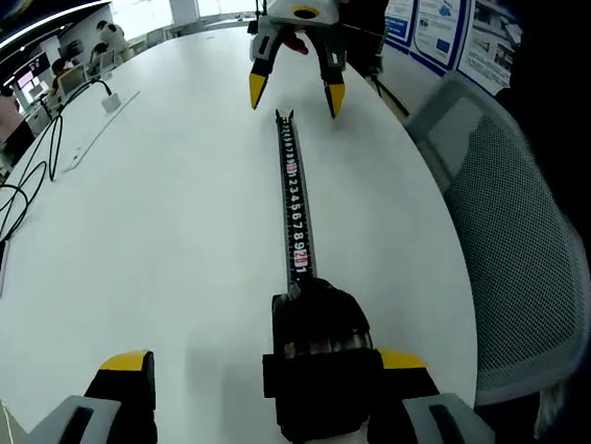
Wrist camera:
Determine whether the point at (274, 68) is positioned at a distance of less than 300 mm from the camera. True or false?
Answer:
false
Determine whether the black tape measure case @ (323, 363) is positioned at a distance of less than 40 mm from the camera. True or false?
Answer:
false
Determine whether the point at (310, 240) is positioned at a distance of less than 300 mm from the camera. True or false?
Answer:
true
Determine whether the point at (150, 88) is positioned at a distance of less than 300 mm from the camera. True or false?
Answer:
false
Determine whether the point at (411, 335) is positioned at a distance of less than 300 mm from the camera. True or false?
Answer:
true
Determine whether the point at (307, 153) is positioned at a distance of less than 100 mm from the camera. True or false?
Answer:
false
